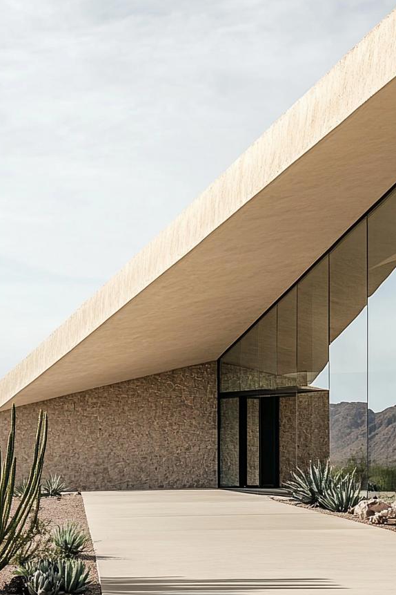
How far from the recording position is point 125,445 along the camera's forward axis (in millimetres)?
26083

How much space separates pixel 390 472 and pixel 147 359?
859 centimetres

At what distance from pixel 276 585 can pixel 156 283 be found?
323 inches

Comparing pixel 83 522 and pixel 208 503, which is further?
pixel 208 503

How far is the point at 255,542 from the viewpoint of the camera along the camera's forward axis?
12898mm

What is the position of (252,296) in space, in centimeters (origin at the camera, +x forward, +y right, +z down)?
(2080, 107, -2)

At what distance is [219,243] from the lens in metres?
15.5

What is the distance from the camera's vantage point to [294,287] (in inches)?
833

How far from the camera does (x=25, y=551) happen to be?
9699 millimetres

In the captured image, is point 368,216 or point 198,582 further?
point 368,216

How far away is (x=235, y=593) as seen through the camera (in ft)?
28.8

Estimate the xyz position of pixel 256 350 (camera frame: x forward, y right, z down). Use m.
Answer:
(23.79, 1.33, 1.20)

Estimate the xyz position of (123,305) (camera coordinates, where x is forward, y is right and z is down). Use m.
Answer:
(17.74, -1.26, 0.13)

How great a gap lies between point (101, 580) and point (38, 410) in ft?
53.4

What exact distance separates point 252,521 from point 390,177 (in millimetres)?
5577

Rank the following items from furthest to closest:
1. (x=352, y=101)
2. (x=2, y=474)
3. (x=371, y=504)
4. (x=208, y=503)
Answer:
(x=208, y=503) > (x=371, y=504) > (x=352, y=101) > (x=2, y=474)

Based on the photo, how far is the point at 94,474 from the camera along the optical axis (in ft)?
85.1

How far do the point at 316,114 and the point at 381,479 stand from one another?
6.92 m

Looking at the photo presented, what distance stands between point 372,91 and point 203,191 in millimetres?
4393

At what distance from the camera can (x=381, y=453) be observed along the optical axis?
16449 millimetres

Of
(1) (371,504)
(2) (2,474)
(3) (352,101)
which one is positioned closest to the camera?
(2) (2,474)

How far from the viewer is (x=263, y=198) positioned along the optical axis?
45.0 feet
